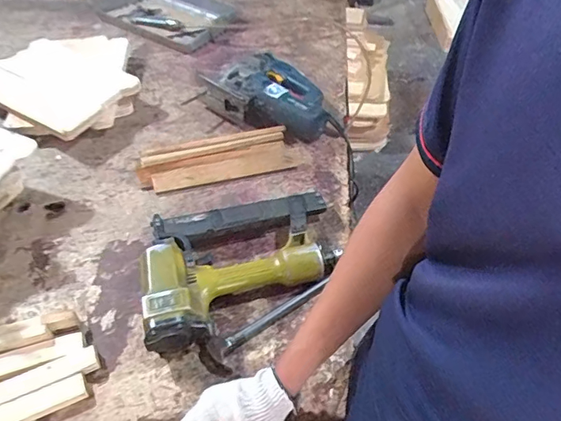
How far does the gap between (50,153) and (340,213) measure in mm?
540

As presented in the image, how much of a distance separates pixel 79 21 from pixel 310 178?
0.833 metres

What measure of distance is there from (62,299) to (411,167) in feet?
1.758

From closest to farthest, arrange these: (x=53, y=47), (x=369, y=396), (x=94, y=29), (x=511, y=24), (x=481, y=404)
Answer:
(x=511, y=24), (x=481, y=404), (x=369, y=396), (x=53, y=47), (x=94, y=29)

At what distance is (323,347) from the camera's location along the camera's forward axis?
1.644ft

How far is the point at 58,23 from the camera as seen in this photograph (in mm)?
1305

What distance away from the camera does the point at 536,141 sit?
225mm

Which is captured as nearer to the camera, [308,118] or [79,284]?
[79,284]

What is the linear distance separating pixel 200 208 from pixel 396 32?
5.814 feet

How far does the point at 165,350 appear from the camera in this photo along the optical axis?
62.2 cm

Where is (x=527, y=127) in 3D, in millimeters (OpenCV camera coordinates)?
(128, -43, 232)

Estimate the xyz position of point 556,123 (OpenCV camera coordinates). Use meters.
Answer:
(0.130, -0.041, 0.211)

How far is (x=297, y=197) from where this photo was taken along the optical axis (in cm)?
76.6

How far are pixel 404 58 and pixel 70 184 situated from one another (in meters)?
1.698

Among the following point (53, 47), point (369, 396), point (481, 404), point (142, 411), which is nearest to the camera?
point (481, 404)

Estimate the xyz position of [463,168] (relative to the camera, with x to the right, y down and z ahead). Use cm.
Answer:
(12.0, -2.8, 29.7)

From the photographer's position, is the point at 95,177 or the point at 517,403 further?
the point at 95,177

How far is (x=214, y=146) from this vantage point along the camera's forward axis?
33.47 inches

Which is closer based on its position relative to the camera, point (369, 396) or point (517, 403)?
point (517, 403)

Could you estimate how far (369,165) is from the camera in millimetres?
1805

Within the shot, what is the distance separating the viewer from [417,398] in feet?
1.113

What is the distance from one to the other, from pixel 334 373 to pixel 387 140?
139.6cm

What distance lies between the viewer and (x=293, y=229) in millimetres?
722
